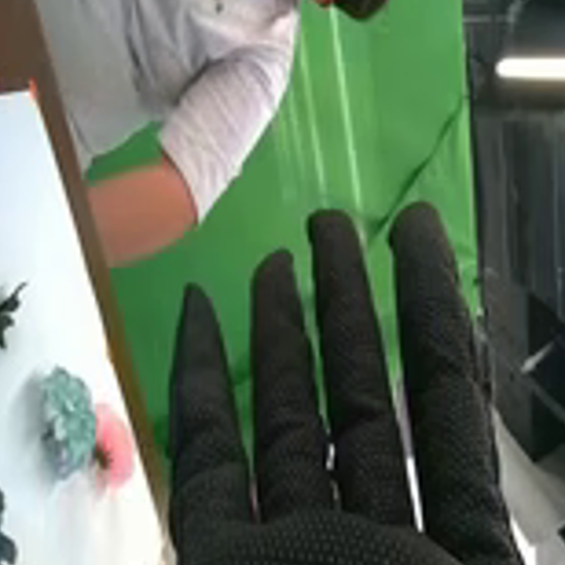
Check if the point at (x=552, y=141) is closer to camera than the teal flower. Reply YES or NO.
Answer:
NO
